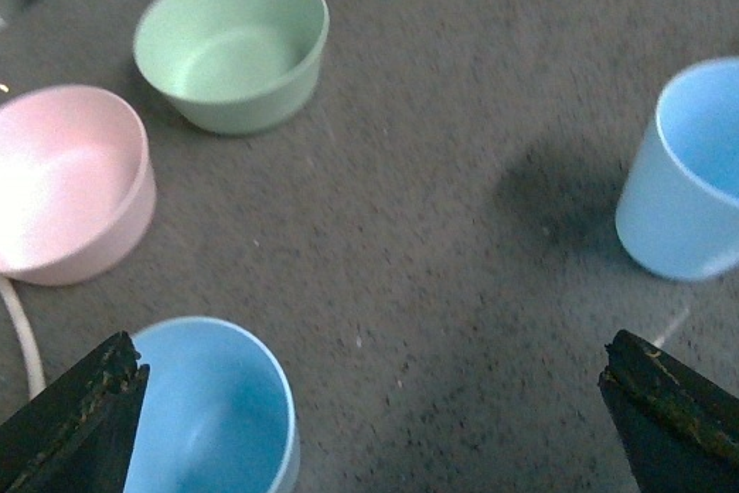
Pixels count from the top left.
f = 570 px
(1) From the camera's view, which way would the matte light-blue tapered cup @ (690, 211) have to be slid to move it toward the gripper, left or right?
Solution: left
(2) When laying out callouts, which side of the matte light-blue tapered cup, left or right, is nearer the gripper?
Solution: left
